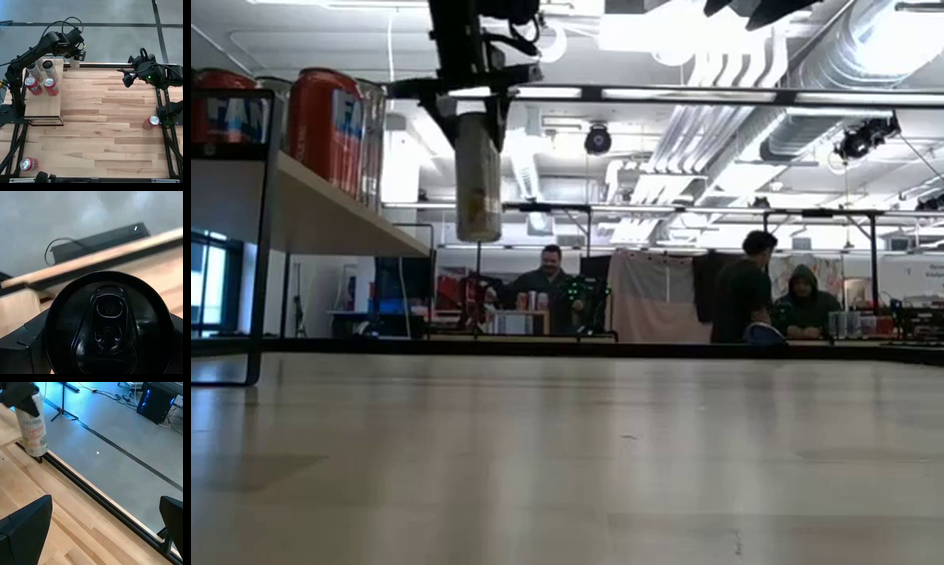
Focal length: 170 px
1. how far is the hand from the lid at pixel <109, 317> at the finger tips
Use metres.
Around 0.039 metres.
